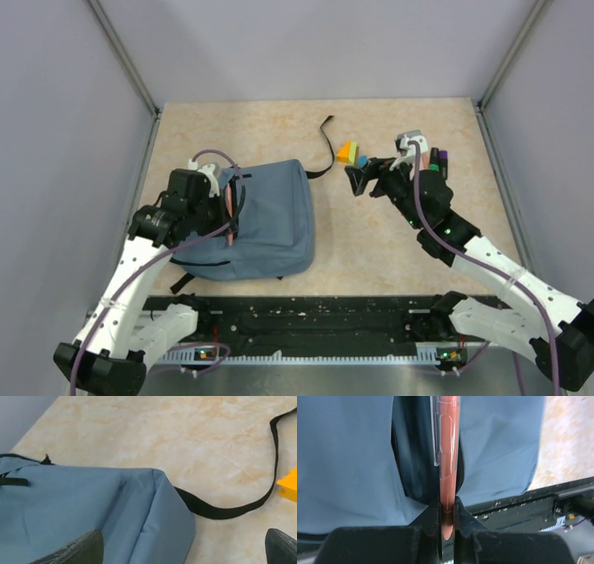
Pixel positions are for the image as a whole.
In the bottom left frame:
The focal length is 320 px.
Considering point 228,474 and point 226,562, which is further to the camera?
point 228,474

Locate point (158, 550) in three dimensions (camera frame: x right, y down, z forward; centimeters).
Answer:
(1.2, 8.1, 36.2)

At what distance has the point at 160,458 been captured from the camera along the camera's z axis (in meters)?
0.58

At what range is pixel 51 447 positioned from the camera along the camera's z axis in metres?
0.72

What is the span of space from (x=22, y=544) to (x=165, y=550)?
15.4cm

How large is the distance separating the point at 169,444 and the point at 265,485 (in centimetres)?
20.6

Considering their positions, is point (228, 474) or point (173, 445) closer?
point (228, 474)

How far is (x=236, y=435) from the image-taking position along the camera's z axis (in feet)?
1.78

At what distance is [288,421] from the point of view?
51.5 cm

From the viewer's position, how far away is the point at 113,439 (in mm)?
662

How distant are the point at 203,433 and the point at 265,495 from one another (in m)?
0.19

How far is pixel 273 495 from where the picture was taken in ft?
1.46

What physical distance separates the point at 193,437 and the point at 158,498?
23.2cm

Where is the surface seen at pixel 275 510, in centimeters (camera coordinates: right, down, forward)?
(18.2, 4.4, 42.8)

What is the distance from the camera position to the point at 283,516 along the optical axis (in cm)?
41.8

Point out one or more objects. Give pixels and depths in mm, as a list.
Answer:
- bag [66, 511]: 355 mm

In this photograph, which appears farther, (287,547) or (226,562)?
(226,562)

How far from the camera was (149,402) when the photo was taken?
0.69 m
